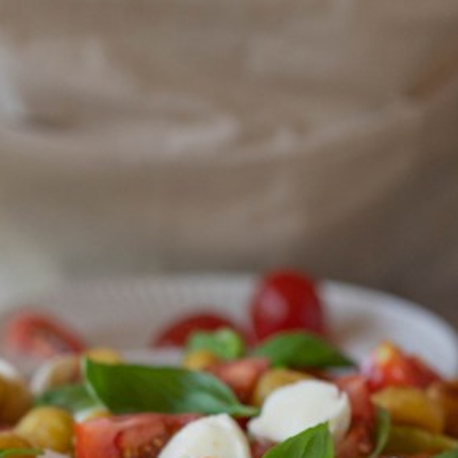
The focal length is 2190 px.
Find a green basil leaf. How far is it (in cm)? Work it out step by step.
Pixel: (161, 390)
Edges: (85, 379), (256, 409)
Apparent size = √((256 − 85)² + (409 − 379)²) = 174 px
Actual size ≈ 5.2 cm
Distance from the camera = focal length × actual size ÷ apparent size = 2190 × 5.2 ÷ 174 = 65.4 cm
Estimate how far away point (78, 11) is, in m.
0.846
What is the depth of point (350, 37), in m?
0.862
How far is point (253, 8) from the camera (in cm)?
84.8
